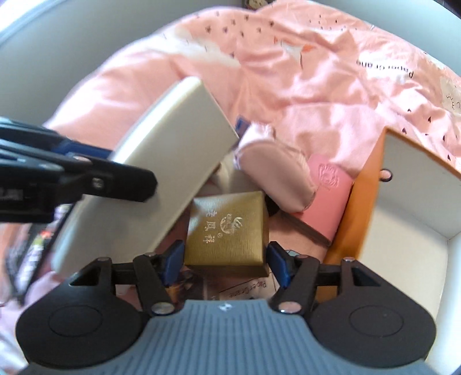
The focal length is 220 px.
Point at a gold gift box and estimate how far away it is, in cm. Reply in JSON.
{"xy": [228, 234], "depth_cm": 13.4}
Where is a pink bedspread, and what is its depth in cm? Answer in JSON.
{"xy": [308, 69], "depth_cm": 36.9}
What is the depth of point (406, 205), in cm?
22.9
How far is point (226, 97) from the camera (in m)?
0.30
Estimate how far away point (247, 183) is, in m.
0.22
